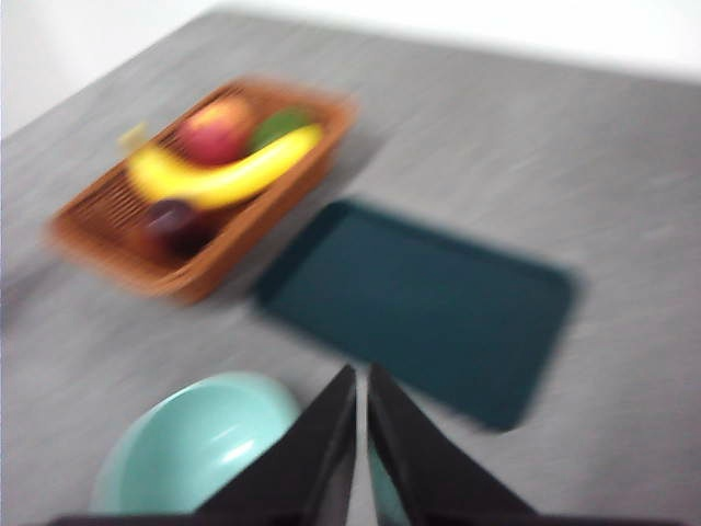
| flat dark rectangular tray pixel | x=422, y=306 |
